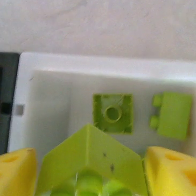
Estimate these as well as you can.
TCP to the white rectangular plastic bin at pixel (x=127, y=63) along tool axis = 39 mm
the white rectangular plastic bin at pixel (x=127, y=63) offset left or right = right by 20 mm
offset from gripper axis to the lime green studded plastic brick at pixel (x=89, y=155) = left by 1 mm, up by 15 mm
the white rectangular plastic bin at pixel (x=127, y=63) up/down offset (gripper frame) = up by 29 mm
